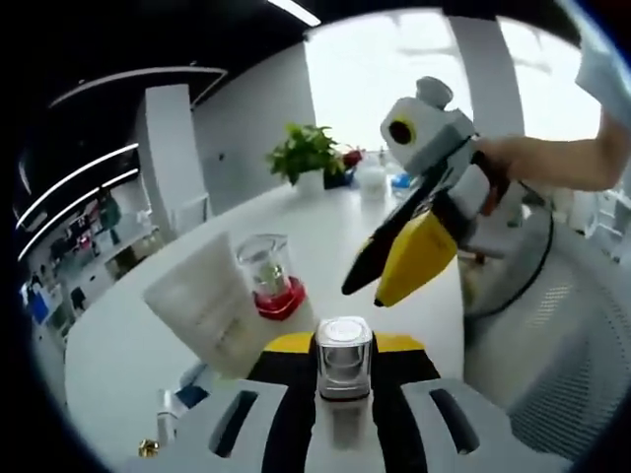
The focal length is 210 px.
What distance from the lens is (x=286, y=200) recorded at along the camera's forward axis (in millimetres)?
1026

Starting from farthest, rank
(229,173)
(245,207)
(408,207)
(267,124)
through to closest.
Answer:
(229,173) > (267,124) > (245,207) > (408,207)

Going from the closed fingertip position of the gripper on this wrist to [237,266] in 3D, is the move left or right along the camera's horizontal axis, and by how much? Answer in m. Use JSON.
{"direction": "left", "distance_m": 0.054}

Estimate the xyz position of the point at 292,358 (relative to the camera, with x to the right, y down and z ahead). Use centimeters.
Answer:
(-1.8, 4.9, 7.7)

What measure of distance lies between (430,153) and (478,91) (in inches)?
88.24

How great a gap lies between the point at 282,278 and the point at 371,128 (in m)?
2.215

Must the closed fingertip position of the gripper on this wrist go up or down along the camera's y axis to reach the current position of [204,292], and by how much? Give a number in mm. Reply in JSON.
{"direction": "up", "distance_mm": 26}

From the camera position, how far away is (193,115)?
2375 millimetres

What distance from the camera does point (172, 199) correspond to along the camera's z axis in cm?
190.6

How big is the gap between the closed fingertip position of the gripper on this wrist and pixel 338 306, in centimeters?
18.5

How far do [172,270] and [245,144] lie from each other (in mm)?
2905

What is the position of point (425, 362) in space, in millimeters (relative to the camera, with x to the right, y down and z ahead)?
(37, 49, 69)

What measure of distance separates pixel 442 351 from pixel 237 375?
212mm

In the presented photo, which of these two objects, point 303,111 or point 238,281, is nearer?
point 238,281

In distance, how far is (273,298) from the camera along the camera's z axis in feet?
0.447

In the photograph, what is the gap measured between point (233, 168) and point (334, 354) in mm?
3116

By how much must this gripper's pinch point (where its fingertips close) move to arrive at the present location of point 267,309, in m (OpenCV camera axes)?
(-0.044, -0.004, 0.009)

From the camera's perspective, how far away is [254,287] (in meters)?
0.128

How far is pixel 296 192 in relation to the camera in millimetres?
1167

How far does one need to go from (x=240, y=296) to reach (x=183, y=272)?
0.126ft

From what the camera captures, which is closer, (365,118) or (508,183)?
(508,183)

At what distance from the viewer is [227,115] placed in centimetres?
226.0

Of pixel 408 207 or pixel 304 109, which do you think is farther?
pixel 304 109

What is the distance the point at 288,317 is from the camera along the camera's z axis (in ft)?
0.446

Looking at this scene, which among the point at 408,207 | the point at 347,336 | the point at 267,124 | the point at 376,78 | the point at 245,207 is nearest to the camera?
the point at 347,336

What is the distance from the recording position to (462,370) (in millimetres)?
165

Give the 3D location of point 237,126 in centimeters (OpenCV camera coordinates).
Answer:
(-133.7, -157.6, 229.9)
